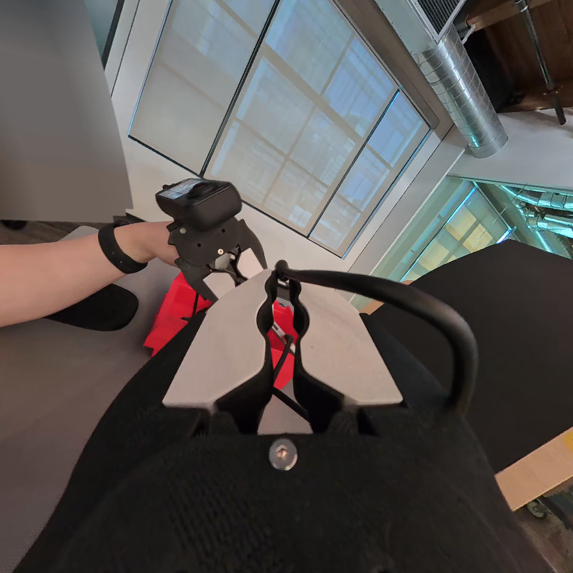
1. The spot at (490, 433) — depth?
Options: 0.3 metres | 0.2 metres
0.3 metres
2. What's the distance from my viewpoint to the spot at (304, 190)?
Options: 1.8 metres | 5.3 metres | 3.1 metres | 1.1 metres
3.1 metres
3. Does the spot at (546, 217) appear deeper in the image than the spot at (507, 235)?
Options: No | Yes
No
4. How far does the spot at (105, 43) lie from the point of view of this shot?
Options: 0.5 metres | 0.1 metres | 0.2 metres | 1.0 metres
1.0 metres
